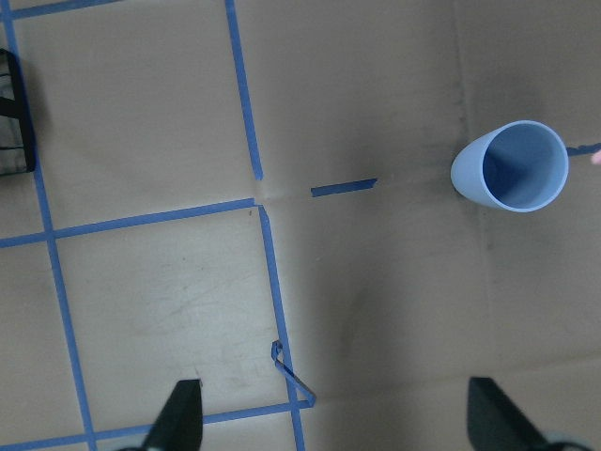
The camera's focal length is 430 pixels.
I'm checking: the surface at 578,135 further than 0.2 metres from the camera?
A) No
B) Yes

B) Yes

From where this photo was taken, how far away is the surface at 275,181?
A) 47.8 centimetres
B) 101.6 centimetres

A) 47.8 centimetres

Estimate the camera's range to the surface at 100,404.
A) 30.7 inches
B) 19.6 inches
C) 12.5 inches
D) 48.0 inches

B) 19.6 inches

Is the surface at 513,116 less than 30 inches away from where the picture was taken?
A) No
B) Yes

B) Yes

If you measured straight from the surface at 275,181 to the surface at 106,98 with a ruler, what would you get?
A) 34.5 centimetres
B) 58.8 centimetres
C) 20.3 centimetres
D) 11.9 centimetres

C) 20.3 centimetres

